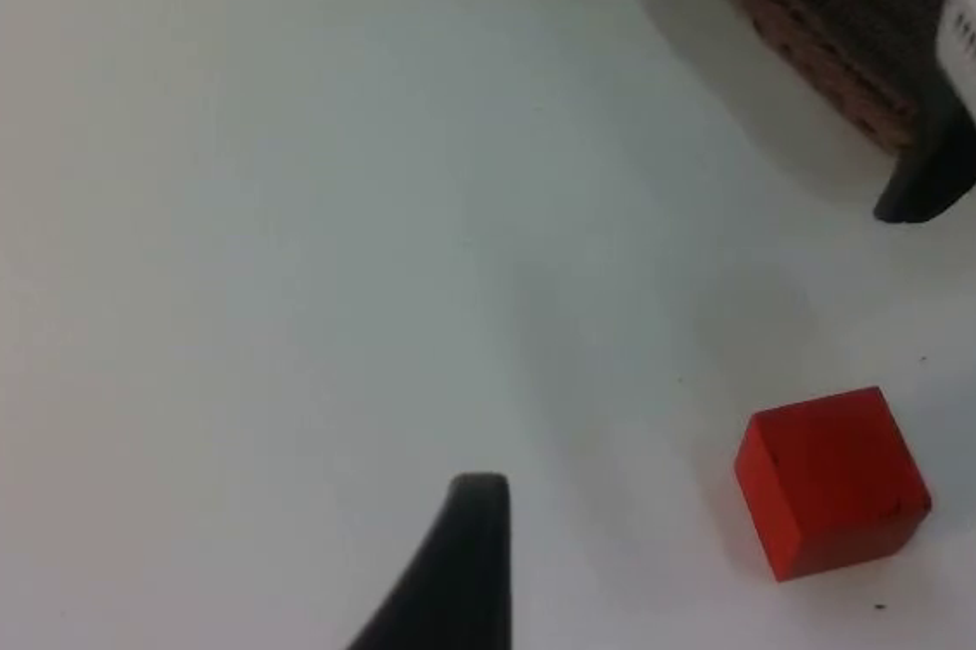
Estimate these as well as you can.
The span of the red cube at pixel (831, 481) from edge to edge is 0.065 m.
